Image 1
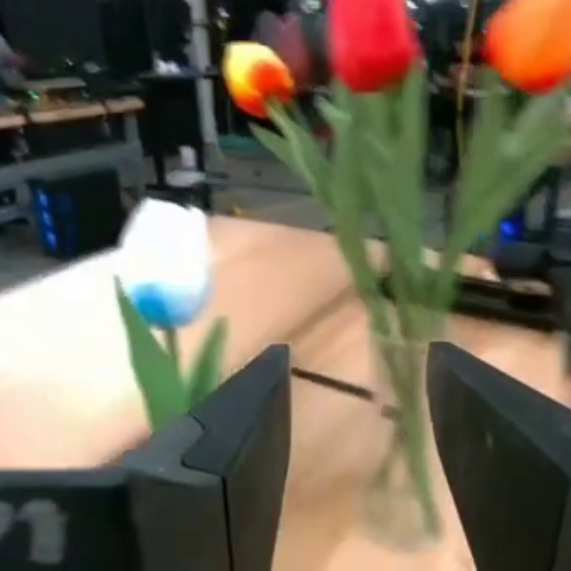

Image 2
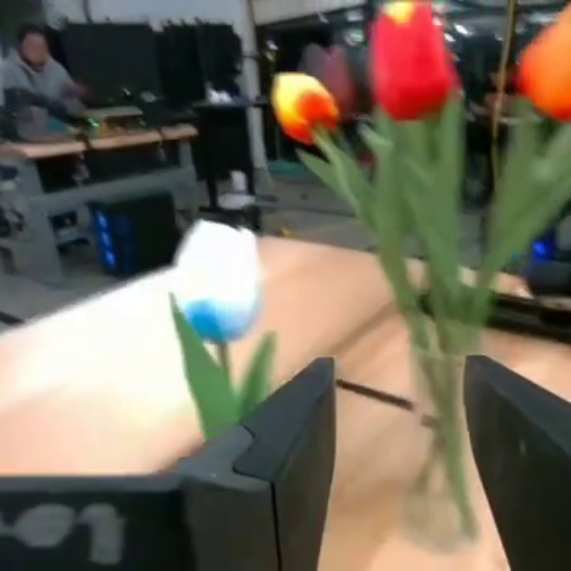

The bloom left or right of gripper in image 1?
right
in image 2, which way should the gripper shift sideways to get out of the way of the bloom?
left
